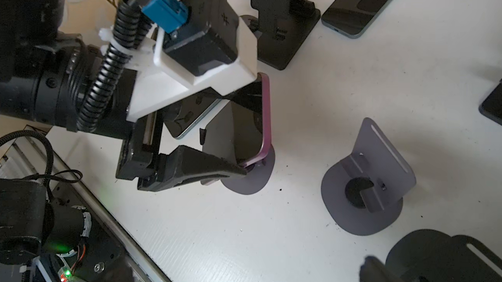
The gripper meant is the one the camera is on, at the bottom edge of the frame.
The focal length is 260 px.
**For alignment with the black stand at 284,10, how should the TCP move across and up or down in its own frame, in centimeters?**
5.4 cm to the right, then 5.7 cm up

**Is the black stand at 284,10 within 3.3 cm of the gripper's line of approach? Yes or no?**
No

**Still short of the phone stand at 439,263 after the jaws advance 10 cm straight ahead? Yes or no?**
No

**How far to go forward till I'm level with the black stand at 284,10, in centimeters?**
32.1 cm

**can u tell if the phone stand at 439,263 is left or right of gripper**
Right

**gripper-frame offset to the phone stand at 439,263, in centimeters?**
14.5 cm to the right, then 8.6 cm down, then 6.9 cm forward

